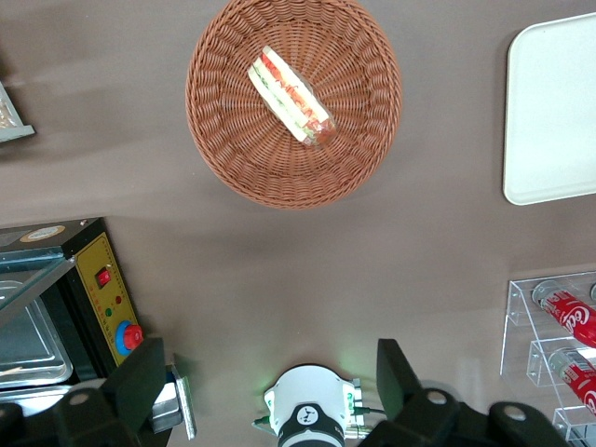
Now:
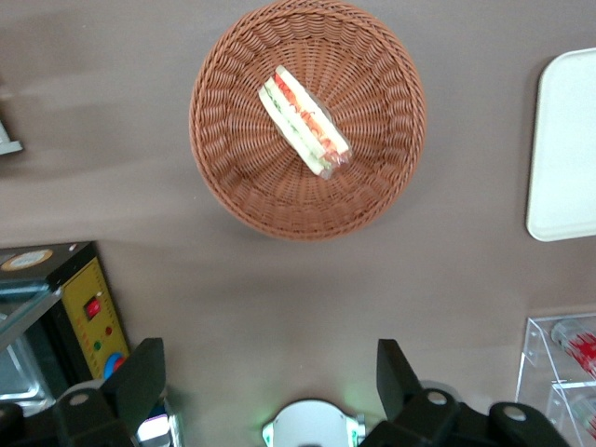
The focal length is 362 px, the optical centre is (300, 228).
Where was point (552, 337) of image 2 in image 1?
[533, 298]
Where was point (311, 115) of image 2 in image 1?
[295, 89]
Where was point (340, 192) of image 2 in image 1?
[327, 163]
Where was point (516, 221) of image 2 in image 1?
[493, 187]
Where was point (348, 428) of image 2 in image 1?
[344, 391]
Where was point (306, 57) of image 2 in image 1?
[291, 37]
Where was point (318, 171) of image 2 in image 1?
[302, 139]
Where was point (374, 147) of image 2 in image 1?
[357, 120]
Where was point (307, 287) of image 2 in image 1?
[301, 256]
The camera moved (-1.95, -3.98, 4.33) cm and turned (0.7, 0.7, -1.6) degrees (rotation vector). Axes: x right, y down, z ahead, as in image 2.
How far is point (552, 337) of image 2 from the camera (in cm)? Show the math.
Same point in image 1: (533, 298)
Lens distortion: small
With the camera's turn undone = (533, 298) rotated by (-0.7, -0.7, 1.6) degrees = (525, 308)
Shift in y = 308 - 337 = -29 px
Pixels from centre = 308 - 228 = 80 px
Depth = (focal length * move down - pixels from centre * move ahead) / shift = (362 * (-3.98) - 80 * 4.33) / (-29) = (-1440.76 - 346.4) / (-29) = -1787.16 / (-29) = 61.6 cm
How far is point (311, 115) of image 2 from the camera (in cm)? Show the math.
Same point in image 1: (295, 89)
Lens distortion: small
With the camera's turn undone = (295, 89) rotated by (-0.7, -0.7, 1.6) degrees = (294, 94)
Shift in y = 94 - 115 = -21 px
Pixels from centre = 94 - 228 = -134 px
Depth = (focal length * move down - pixels from centre * move ahead) / shift = (362 * (-3.98) - (-134) * 4.33) / (-21) = (-1440.76 - (-580.22)) / (-21) = -860.54 / (-21) = 41.0 cm
